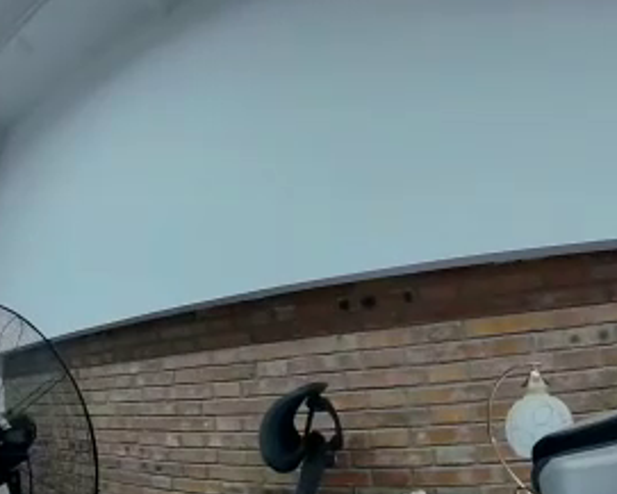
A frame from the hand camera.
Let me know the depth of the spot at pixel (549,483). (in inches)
about 4.1 in
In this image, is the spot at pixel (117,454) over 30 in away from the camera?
yes
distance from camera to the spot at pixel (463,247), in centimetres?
about 81.3 cm
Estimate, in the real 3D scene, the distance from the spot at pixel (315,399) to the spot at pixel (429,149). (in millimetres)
about 718 mm
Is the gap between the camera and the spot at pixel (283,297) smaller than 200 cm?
yes
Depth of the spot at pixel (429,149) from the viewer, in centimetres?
about 92.6 cm
